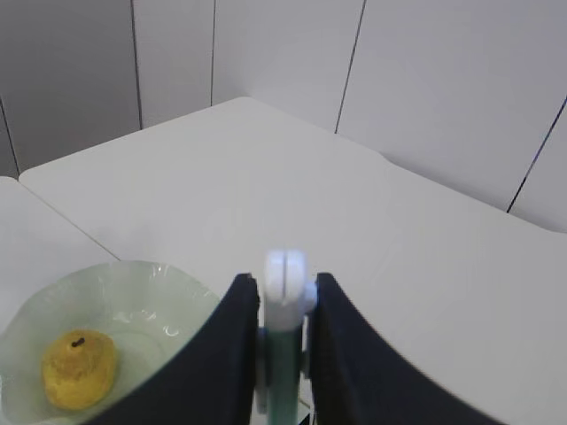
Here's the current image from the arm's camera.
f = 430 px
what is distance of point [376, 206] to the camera Close to 80.8 centimetres.
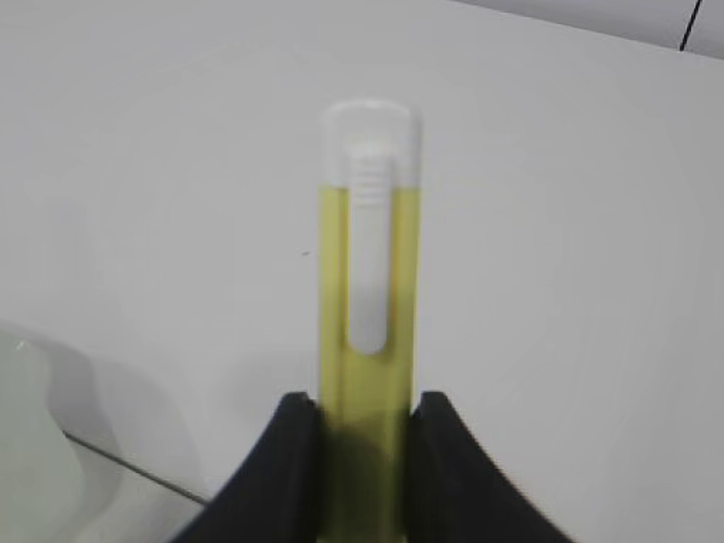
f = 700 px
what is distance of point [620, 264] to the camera Close to 45.2 centimetres.
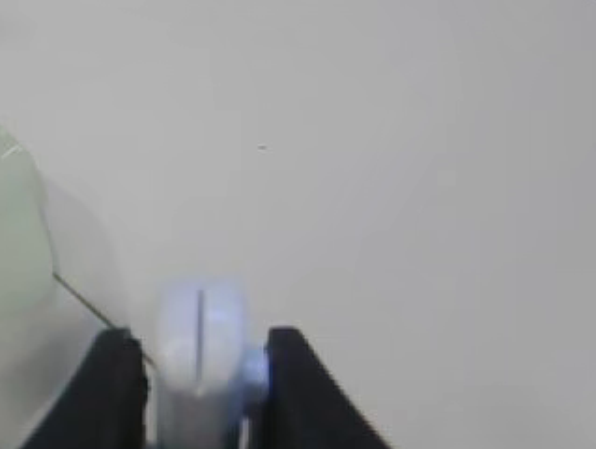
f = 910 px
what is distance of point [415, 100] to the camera Close to 65.6 centimetres.
